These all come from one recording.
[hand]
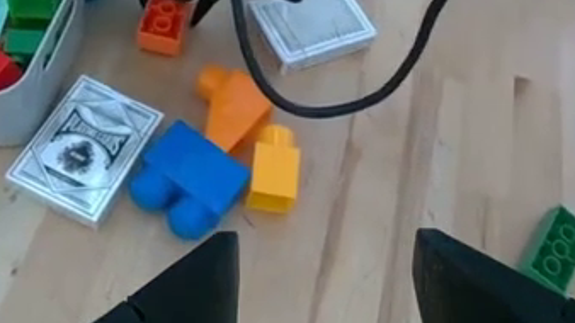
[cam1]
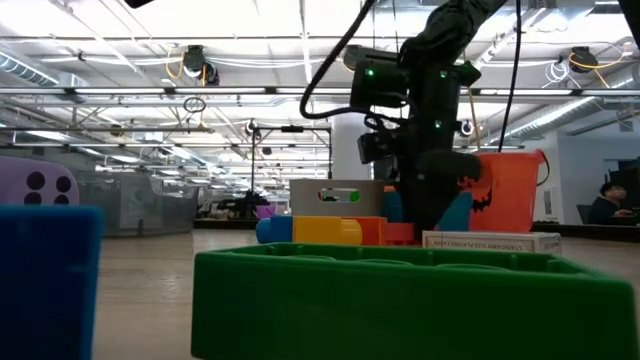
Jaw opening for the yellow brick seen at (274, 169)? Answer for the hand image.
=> 32mm.
